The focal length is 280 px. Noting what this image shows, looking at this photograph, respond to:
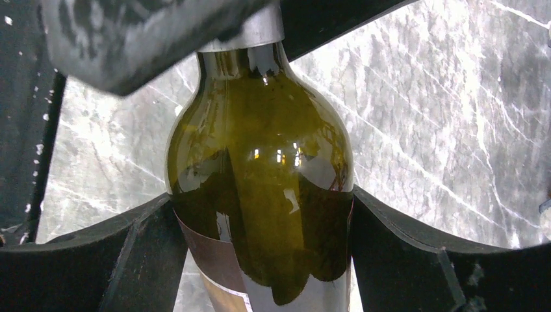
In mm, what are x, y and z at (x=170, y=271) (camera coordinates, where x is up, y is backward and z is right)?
(-50, -120, -47)

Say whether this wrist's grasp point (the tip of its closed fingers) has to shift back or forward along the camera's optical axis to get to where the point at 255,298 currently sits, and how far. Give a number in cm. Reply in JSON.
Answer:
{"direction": "back", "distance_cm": 4.8}

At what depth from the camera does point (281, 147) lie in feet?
0.266

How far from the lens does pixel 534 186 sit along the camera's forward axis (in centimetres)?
30.6

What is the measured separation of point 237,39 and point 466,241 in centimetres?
8.3

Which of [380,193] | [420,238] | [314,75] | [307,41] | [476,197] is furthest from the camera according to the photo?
[476,197]

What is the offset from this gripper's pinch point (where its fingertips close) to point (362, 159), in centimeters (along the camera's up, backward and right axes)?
(1.4, -9.4, 7.7)

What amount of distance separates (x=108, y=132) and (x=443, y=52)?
0.944ft

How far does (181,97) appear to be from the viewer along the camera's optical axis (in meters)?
0.199

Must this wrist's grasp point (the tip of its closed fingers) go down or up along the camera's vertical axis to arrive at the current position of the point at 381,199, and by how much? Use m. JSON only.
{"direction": "down", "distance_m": 0.022}

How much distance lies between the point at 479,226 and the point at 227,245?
30.0 centimetres

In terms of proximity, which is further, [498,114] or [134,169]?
[498,114]

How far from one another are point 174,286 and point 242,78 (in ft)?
0.319

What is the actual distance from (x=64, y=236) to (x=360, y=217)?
10.3 cm

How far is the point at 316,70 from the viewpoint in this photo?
0.226 meters

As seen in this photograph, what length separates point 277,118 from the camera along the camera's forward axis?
82 mm

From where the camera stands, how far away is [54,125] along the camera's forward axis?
0.179 m

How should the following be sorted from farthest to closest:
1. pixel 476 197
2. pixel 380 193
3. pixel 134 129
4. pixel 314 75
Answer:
pixel 476 197
pixel 380 193
pixel 314 75
pixel 134 129

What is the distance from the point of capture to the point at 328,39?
0.356ft

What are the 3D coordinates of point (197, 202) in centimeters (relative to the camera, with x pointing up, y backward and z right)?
(-1.5, -8.8, -2.6)

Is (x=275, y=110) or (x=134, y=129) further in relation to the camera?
(x=134, y=129)

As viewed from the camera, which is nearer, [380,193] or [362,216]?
[362,216]

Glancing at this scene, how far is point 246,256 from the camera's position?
0.092 m

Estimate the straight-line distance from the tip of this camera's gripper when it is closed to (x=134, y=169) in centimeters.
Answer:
10.6

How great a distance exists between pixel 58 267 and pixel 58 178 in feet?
0.511

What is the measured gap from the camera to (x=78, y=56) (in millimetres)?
42

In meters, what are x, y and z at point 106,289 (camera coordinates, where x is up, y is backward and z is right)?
(-0.037, -0.076, -0.048)
